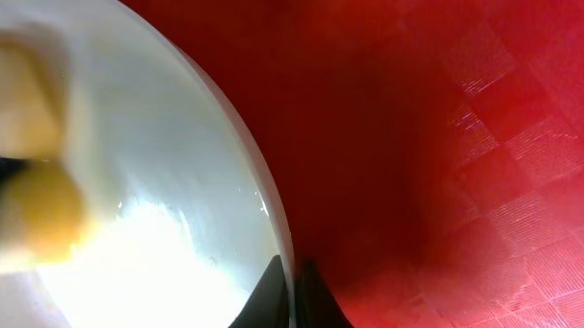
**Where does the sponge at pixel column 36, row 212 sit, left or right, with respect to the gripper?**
Left

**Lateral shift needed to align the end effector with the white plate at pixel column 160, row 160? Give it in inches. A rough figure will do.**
2in left

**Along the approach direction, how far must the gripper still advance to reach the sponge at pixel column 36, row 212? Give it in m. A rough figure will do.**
Approximately 0.05m

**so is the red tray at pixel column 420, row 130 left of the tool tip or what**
No

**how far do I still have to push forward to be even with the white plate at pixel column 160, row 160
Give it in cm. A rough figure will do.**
Approximately 3cm

